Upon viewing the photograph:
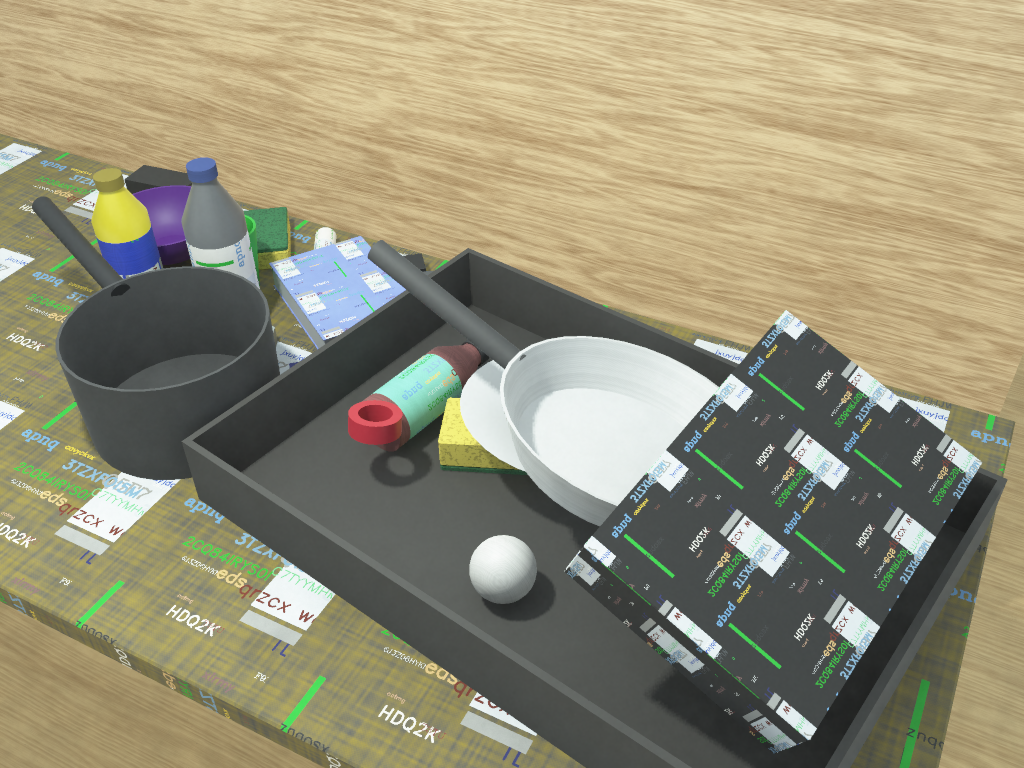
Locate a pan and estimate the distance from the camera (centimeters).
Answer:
(574, 400), 95.5 centimeters

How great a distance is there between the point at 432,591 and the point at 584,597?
0.427ft

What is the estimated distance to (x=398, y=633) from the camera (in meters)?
0.852

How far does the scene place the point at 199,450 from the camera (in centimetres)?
92.3

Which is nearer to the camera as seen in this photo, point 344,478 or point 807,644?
point 807,644

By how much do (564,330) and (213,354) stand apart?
1.270 feet

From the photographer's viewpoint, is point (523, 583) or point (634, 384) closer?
point (523, 583)

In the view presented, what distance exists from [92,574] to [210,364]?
0.290 m

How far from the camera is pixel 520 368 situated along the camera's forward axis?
3.001 ft

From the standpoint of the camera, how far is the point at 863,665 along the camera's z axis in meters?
0.827

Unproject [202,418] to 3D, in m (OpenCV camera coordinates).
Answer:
(-0.287, 0.032, 0.963)

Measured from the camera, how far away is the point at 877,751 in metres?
0.773

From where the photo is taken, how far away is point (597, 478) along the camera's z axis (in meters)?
0.872

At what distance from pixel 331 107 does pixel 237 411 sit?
34.73 inches

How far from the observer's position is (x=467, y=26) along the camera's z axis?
1493 mm

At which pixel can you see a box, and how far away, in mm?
(778, 532), 740 mm

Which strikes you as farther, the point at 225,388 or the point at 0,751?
the point at 0,751

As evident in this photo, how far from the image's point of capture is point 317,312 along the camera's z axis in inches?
45.32

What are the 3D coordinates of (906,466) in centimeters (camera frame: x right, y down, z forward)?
(30.0, 6.3, 78.9)
